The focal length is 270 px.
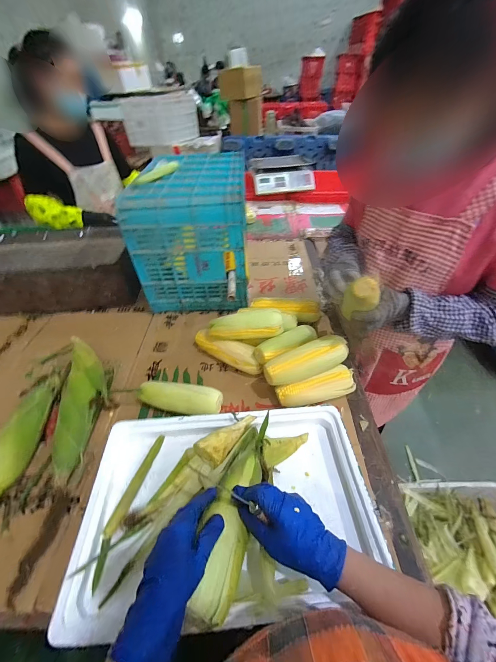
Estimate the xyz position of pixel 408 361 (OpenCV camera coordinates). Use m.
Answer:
(0.435, 0.083, 0.731)

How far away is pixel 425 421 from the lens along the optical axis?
63.31 inches

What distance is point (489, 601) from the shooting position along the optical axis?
2.565 feet

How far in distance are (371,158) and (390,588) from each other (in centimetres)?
73.9

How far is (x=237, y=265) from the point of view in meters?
0.73

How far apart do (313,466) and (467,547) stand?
83.6cm

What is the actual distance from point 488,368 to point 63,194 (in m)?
2.75

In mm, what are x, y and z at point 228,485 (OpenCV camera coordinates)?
(-31, 245, 428)

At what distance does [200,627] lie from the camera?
336 millimetres

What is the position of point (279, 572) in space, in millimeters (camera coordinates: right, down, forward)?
(47, 361, 405)

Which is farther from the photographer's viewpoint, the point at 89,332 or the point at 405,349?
the point at 89,332

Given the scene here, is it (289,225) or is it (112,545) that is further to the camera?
(289,225)

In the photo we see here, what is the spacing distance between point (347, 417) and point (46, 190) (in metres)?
1.52

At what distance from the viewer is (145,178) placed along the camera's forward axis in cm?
74.5

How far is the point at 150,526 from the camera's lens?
17.12 inches

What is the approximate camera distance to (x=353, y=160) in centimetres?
62.0

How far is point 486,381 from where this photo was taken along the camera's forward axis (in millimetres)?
1701

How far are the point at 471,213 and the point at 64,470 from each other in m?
0.88

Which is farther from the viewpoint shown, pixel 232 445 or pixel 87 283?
pixel 87 283

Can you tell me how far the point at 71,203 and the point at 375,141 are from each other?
133.9cm

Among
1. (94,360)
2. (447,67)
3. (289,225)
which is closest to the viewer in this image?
(447,67)

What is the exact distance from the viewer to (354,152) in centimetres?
60.8

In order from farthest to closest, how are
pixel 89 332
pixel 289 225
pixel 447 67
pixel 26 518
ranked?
pixel 289 225 → pixel 89 332 → pixel 26 518 → pixel 447 67
